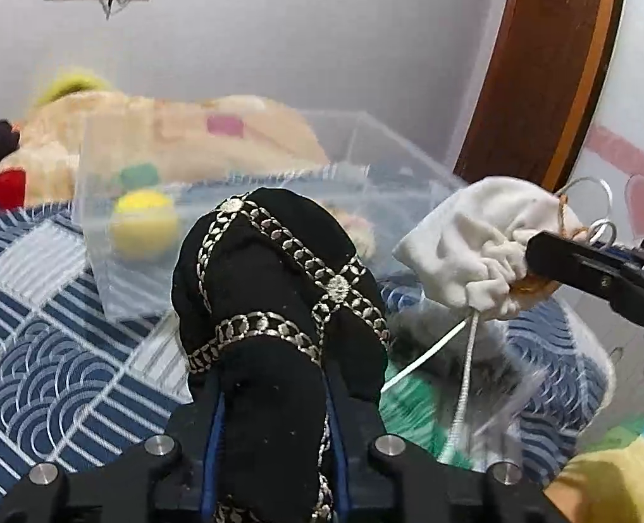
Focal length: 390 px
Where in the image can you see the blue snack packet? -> I can't spot any blue snack packet.
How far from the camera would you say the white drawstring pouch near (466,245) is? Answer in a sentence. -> I'd say 6.7 in.
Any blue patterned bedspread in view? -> yes
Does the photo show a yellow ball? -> yes
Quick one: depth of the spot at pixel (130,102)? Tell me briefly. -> Looks like 27.2 in.
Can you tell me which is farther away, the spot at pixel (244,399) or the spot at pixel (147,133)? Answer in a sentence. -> The spot at pixel (147,133) is the farther one.
